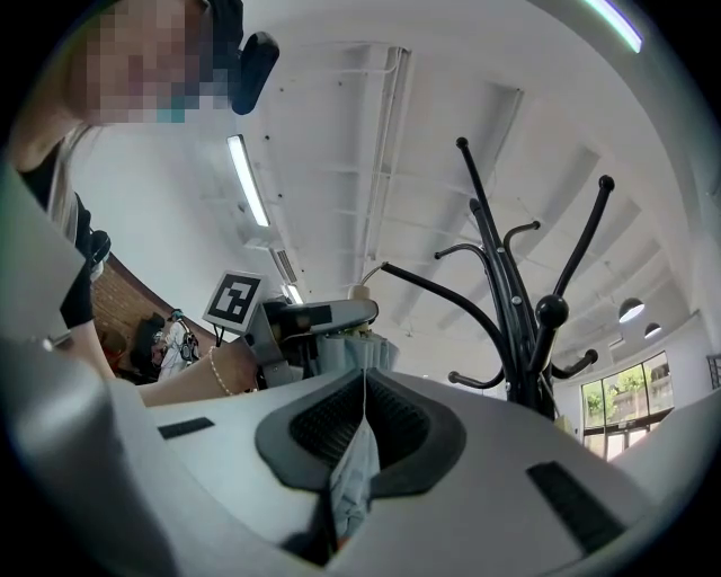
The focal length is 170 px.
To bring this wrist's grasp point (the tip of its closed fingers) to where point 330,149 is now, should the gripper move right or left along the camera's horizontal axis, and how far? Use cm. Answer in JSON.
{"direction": "left", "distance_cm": 38.5}

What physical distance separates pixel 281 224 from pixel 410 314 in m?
3.49

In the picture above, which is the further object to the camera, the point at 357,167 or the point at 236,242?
the point at 236,242

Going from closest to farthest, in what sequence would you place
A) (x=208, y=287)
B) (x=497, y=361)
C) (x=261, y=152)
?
(x=261, y=152)
(x=208, y=287)
(x=497, y=361)

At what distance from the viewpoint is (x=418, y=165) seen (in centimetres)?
169.1

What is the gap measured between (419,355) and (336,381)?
5.01 meters

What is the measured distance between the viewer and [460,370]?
4222mm

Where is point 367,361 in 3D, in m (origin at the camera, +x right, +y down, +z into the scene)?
(0.003, 0.080, 0.175)

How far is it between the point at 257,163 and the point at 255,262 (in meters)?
1.68

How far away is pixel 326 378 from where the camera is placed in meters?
0.09

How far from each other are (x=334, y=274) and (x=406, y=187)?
2240 millimetres

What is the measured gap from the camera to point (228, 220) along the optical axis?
236.6 centimetres

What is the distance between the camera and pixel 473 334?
4330mm

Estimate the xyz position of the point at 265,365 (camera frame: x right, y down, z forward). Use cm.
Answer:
(-10.4, 8.1, 15.3)

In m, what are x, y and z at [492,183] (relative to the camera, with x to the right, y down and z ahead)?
(1.508, -1.232, 1.526)

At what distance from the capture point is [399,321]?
4.61 meters

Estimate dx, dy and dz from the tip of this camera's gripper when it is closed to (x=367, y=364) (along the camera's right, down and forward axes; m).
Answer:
(0.010, 0.031, 0.069)

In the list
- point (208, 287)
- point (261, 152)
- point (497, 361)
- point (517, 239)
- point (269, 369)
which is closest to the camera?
point (269, 369)

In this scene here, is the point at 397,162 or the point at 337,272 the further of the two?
the point at 337,272

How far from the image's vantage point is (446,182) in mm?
1780

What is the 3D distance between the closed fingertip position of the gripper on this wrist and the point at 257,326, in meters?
0.11

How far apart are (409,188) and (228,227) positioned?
3.10 m

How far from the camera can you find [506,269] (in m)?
0.20

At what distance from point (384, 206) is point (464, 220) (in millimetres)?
1158

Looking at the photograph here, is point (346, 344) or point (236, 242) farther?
point (236, 242)

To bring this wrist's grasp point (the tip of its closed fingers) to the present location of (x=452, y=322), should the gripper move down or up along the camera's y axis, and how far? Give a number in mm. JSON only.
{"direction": "down", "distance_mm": 868}

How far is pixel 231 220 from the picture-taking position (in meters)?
2.36
